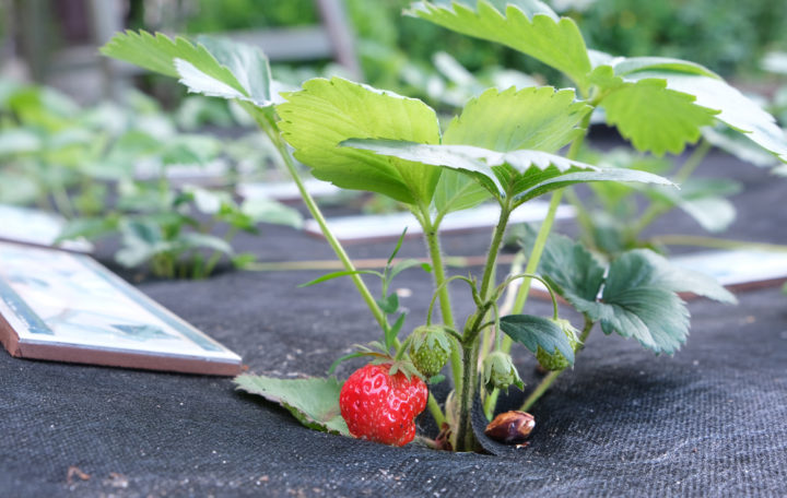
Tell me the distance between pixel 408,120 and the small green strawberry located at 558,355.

10.1cm

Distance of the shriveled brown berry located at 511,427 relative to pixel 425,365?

6.0cm

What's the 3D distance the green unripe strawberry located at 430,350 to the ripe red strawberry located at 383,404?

3.0cm

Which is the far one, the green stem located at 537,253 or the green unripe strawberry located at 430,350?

the green stem

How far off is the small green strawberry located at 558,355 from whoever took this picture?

42.0cm

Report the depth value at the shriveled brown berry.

44.7cm

